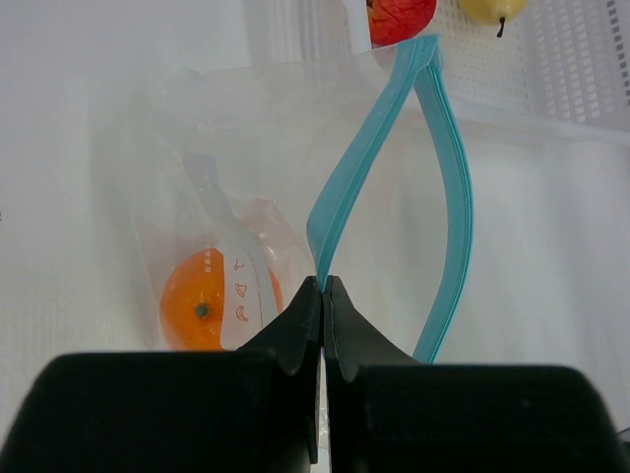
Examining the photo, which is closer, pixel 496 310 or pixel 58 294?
pixel 58 294

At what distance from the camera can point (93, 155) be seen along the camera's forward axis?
26.5cm

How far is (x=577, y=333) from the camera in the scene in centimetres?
43.6

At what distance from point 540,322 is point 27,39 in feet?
1.70

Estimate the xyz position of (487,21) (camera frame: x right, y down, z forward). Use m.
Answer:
(0.177, -0.227, 0.400)

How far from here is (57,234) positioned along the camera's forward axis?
249 millimetres

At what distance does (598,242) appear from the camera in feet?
1.56

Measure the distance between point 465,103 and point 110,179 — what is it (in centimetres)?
25.6

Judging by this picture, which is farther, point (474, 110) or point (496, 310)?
point (496, 310)

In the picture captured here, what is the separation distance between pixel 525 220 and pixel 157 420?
467mm

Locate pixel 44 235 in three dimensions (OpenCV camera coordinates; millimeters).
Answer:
(-178, -1, 246)

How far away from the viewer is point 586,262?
18.14 inches

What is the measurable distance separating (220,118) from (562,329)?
1.381ft

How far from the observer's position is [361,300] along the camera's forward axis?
0.33 m

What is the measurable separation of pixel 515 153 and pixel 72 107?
0.43 m

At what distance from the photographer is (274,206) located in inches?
12.29

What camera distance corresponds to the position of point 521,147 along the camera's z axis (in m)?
0.45

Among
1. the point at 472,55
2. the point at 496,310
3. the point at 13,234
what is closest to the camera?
the point at 13,234

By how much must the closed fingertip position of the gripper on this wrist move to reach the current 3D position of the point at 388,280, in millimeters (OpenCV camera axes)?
(60, 19, 195)

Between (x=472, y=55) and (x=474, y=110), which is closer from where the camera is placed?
(x=474, y=110)

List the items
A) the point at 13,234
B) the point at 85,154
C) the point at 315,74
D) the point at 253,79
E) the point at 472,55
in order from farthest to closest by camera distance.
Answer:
the point at 472,55
the point at 315,74
the point at 253,79
the point at 85,154
the point at 13,234

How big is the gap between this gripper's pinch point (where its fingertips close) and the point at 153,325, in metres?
0.17

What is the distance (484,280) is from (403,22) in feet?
0.84

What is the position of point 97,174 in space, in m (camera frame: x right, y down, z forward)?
(-0.154, -0.043, 0.264)

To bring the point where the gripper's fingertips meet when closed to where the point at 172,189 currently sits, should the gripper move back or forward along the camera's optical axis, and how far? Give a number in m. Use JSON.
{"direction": "forward", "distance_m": 0.134}

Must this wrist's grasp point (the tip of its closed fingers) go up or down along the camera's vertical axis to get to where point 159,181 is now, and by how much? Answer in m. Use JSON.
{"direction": "up", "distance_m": 0.060}

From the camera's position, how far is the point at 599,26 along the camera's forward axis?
42.1 cm
